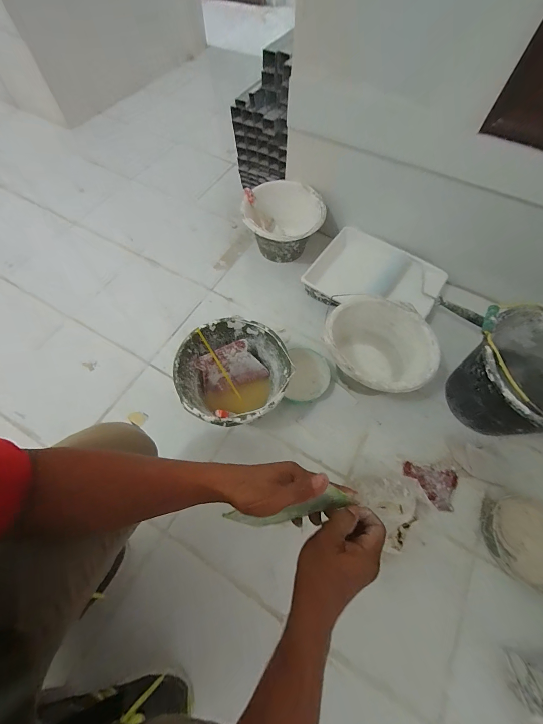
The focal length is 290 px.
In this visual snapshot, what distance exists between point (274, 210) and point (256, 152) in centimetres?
23.9

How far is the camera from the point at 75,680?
0.525 m

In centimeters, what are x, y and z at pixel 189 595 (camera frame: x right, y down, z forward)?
(-17.2, 48.8, 60.9)

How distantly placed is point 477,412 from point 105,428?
776mm

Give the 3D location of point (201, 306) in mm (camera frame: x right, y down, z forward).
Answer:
(-224, -177, 931)

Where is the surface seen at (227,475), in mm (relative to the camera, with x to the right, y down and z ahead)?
(-53, 137, 351)

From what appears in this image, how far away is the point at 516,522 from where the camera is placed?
671mm

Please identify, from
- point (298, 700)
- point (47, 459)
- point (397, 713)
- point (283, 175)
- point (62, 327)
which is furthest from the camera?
point (283, 175)

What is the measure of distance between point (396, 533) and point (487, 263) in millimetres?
847

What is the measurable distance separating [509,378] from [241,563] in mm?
672

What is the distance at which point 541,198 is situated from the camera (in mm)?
742

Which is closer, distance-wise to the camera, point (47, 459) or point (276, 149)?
point (47, 459)

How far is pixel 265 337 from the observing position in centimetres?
70.9

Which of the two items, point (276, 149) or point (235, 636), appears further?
point (276, 149)

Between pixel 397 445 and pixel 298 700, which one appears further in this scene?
pixel 397 445

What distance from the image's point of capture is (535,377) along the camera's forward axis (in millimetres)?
734

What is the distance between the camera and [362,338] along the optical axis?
824 mm

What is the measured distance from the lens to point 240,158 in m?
1.051

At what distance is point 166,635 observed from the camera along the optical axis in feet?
1.879

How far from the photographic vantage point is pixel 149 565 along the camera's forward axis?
626 millimetres

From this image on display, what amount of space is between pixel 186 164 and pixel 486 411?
144.5 cm

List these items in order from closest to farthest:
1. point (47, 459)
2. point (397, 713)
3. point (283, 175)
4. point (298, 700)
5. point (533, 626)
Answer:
point (298, 700) → point (47, 459) → point (397, 713) → point (533, 626) → point (283, 175)

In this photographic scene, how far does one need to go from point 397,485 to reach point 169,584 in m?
0.521
